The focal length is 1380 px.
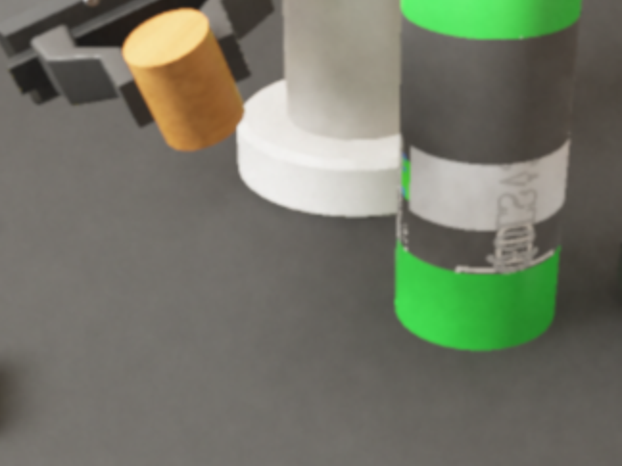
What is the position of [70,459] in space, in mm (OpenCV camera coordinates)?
(-99, 93, 564)

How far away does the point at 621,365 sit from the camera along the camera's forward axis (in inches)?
24.33

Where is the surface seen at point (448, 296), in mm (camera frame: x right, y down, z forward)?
(62, 29, 622)

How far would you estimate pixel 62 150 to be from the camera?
0.83 meters

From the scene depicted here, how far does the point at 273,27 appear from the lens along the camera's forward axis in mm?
1009

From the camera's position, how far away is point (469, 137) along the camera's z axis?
22.90 inches

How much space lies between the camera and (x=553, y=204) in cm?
61.1

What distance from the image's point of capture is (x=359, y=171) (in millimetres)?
729

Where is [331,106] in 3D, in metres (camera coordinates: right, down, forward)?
(0.011, -0.068, 0.745)

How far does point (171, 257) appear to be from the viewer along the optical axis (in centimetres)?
71.1

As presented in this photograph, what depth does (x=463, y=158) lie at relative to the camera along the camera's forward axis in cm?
58.7

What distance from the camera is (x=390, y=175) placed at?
2.401 feet
